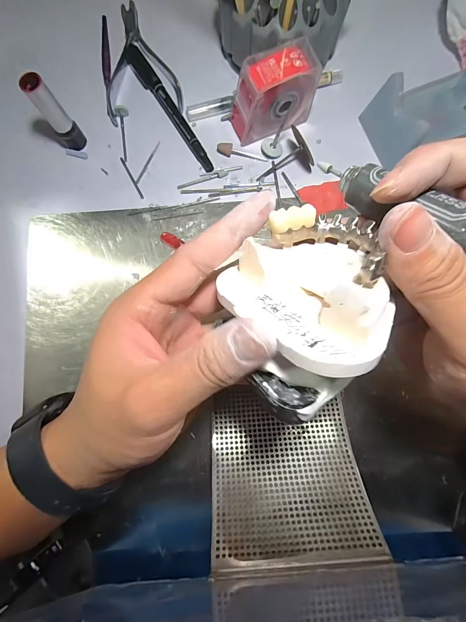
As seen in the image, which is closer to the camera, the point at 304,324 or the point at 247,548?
the point at 304,324

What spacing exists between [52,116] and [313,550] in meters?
0.346

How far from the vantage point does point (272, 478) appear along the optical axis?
0.631 ft

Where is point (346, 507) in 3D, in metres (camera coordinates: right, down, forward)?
(0.070, 0.121, 0.177)

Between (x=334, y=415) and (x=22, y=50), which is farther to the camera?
(x=22, y=50)

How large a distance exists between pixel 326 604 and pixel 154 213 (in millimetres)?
281

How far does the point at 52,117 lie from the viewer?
0.223 metres

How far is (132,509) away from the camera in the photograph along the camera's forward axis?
8.59 inches

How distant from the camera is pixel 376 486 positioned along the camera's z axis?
217mm

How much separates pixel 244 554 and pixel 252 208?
0.188 meters

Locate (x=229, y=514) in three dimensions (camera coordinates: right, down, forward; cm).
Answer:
(-0.2, 12.7, 17.9)

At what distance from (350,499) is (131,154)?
315mm

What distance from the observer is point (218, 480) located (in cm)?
19.3

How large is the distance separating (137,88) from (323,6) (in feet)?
0.535

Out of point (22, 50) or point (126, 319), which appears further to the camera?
point (22, 50)

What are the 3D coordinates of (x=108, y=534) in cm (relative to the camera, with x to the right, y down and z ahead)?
(-9.3, 16.6, 21.3)

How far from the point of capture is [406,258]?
101 mm

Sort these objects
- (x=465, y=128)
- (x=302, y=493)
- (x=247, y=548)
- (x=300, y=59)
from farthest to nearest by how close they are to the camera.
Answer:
1. (x=465, y=128)
2. (x=300, y=59)
3. (x=302, y=493)
4. (x=247, y=548)

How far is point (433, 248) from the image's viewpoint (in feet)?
0.330

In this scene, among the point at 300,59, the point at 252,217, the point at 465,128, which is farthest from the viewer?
the point at 465,128

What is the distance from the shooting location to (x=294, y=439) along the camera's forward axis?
8.11 inches

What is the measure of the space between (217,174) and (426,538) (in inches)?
12.31

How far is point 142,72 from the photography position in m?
0.256
